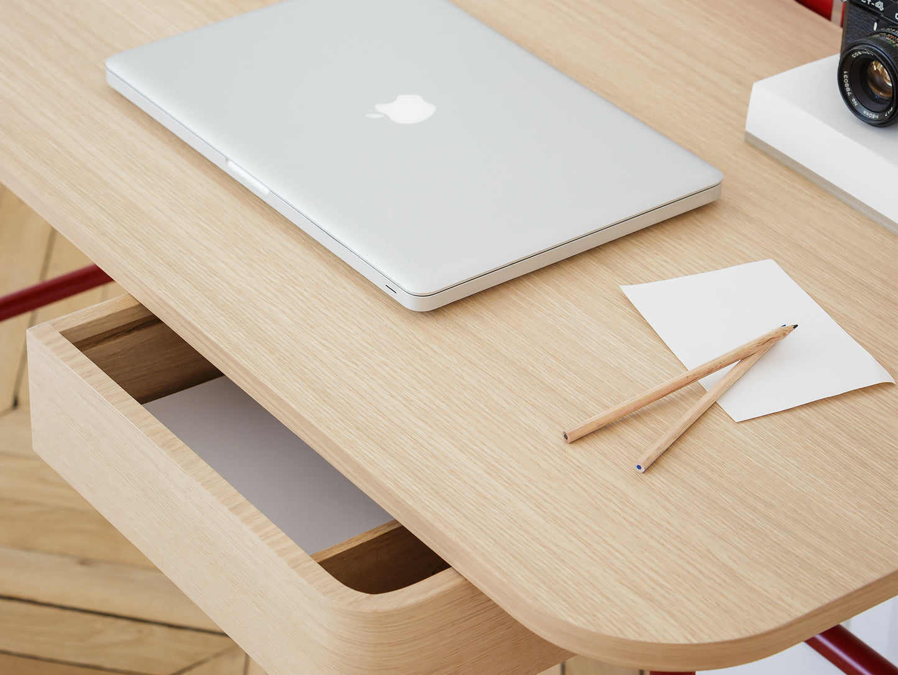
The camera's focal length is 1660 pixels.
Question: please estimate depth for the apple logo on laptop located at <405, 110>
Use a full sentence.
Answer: Along the camera's viewing axis, the apple logo on laptop located at <405, 110> is 1114 millimeters out.

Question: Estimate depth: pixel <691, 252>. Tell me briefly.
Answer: Pixel <691, 252> sits 1076 millimeters from the camera.

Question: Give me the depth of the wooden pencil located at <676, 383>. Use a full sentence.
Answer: The camera sees the wooden pencil located at <676, 383> at a depth of 972 millimeters.

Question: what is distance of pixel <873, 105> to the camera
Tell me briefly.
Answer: Pixel <873, 105> lies at roughly 1106 millimeters from the camera.

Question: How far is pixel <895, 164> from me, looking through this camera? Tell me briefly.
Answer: Pixel <895, 164> sits 1083 millimeters from the camera.

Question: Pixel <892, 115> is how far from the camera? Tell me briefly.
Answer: The distance from the camera to pixel <892, 115> is 1093 millimeters.

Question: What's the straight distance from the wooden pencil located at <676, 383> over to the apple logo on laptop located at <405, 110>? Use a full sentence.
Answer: The straight-line distance between the wooden pencil located at <676, 383> and the apple logo on laptop located at <405, 110> is 281 millimeters.

